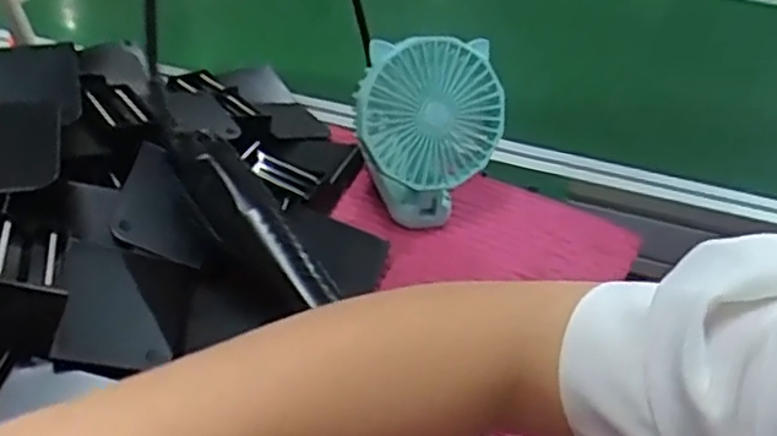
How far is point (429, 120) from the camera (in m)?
0.49
